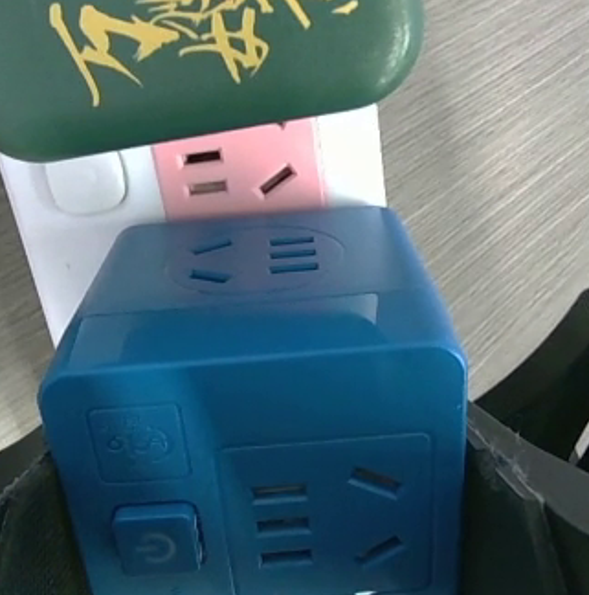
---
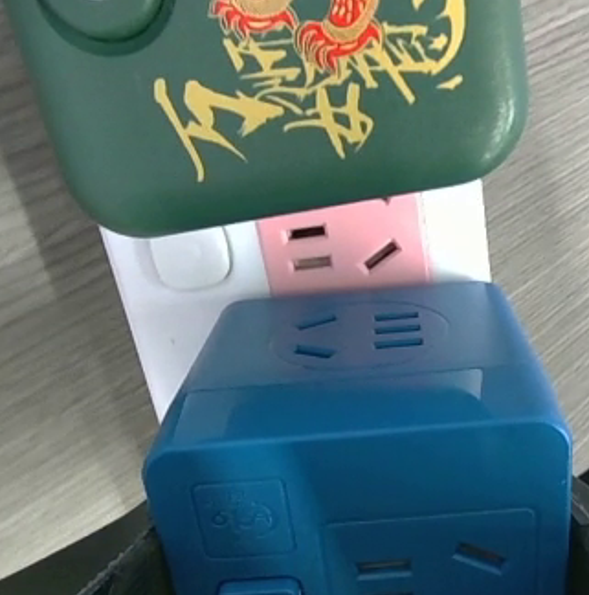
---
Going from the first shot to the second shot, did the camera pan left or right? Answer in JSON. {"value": "left"}
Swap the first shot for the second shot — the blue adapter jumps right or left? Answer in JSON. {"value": "right"}
